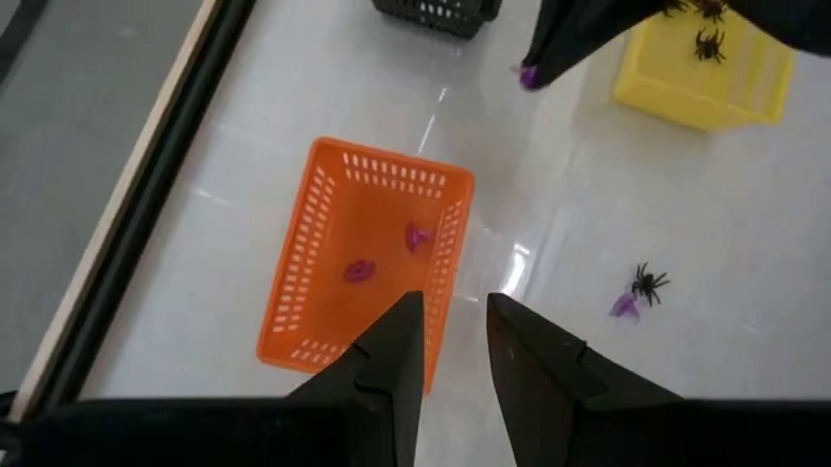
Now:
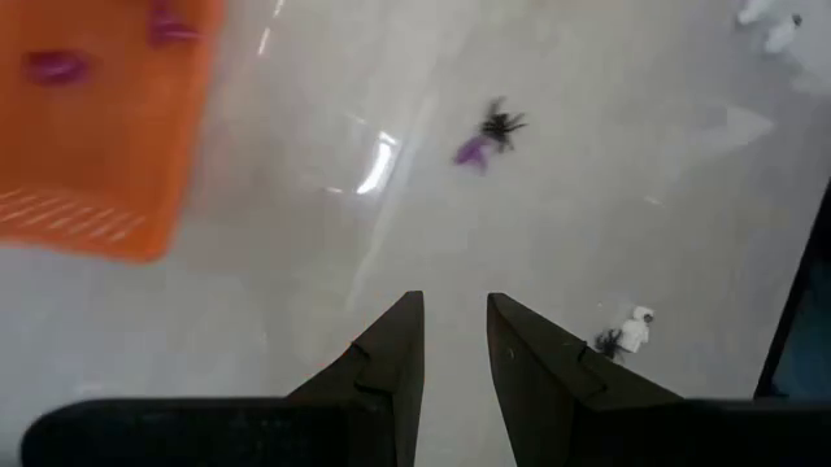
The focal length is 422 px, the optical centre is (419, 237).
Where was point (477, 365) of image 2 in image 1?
out of view
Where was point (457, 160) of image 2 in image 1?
[614, 313]
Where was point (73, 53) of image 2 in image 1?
[368, 261]
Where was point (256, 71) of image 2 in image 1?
[468, 261]
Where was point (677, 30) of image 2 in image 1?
[809, 189]
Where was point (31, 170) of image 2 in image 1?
[343, 331]
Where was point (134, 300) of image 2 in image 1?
hidden
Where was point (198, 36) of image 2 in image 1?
[434, 244]
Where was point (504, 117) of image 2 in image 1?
[650, 276]
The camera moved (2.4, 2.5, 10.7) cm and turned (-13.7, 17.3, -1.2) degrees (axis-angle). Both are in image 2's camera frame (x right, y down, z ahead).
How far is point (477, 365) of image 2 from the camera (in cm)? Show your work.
In image 1: out of view, so can't triangulate
Depth by eye ≈ 28.4 cm
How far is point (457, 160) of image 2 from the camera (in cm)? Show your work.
In image 1: (614, 313)
Lens distortion: small
Corrected for the turn = (614, 313) rotated by (13.7, -17.3, 1.2) degrees = (472, 211)
Disparity in y = 211 - 160 = 51 px
Pixels from centre = 211 - 237 = -26 px
Depth = (focal length × move down - pixels from centre × move ahead) / disparity = (422 × 2.5 - (-26) × 10.7) / 51 = (1055 - (-278.2)) / 51 = 1333.2 / 51 = 26.1 cm
